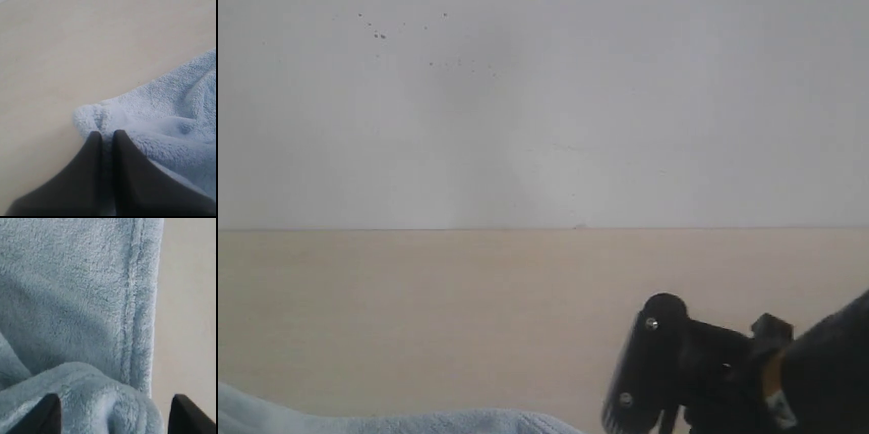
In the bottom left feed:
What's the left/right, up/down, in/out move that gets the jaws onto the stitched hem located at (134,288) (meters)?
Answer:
That's 0.014 meters right, 0.018 meters up and 0.142 meters forward.
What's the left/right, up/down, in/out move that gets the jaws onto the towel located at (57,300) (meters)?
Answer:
That's 0.043 meters left, 0.014 meters up and 0.121 meters forward.
